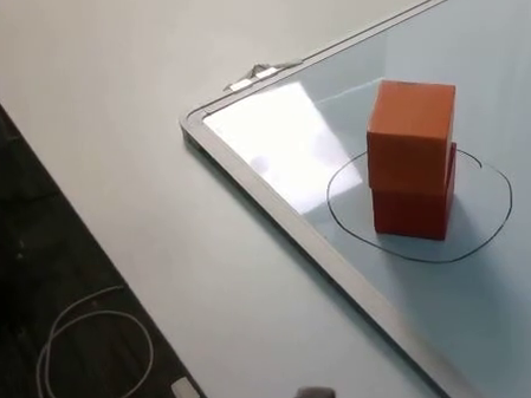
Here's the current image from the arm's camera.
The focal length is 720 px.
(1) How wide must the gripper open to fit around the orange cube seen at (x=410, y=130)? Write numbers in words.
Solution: forty-nine millimetres
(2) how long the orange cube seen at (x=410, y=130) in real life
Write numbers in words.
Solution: sixty-nine millimetres
